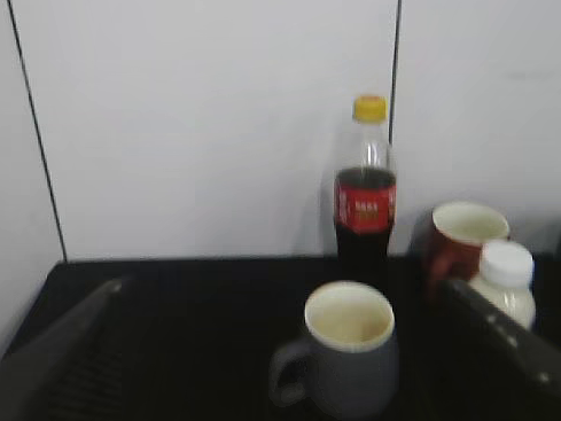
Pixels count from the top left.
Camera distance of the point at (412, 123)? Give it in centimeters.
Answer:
63
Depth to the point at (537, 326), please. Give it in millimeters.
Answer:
601
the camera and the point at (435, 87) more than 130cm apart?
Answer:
No
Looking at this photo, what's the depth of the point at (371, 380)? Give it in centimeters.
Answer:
48
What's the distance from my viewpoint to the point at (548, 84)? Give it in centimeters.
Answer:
61
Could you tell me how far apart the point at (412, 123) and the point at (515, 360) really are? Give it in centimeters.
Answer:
57
